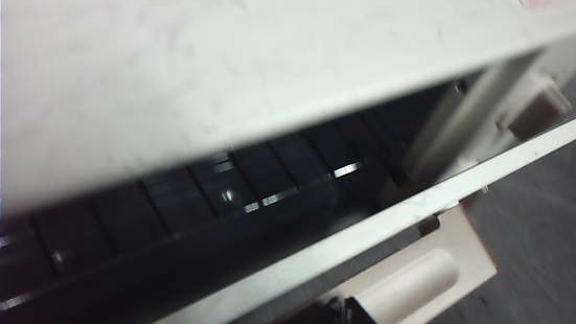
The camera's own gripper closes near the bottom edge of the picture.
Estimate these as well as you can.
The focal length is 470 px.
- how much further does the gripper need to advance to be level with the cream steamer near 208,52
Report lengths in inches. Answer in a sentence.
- Along the tool axis, the cream steamer near 208,52 sits beyond the tool tip by 0.8 in.
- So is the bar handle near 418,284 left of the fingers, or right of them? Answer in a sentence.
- With respect to the fingers, the bar handle near 418,284 is located on the right.
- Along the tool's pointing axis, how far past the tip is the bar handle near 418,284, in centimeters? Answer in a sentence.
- For the fingertips to be even with the bar handle near 418,284, the arm must advance 5.8 cm.
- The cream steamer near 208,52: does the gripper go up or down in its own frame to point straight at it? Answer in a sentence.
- For pointing at the cream steamer near 208,52, the required vertical shift in the gripper frame is up.
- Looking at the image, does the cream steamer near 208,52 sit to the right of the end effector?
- No
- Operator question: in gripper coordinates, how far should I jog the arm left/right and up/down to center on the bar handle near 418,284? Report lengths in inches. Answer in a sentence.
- The alignment correction needed for the bar handle near 418,284 in the end effector's frame is 1.1 in right and 1.0 in down.
